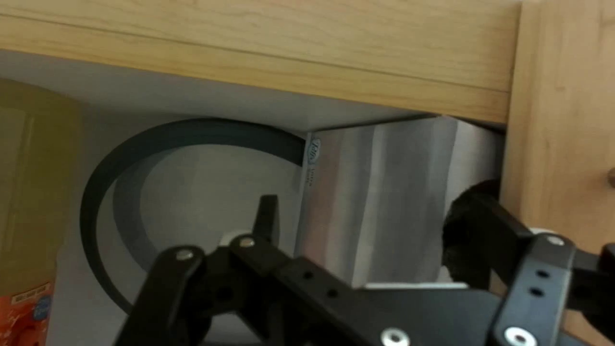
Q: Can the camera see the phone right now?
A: nope
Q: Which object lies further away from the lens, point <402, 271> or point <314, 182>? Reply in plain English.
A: My answer is point <314, 182>.
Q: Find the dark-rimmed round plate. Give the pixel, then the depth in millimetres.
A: <202, 132>, 267 mm
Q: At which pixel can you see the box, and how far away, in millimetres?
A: <384, 183>, 196 mm
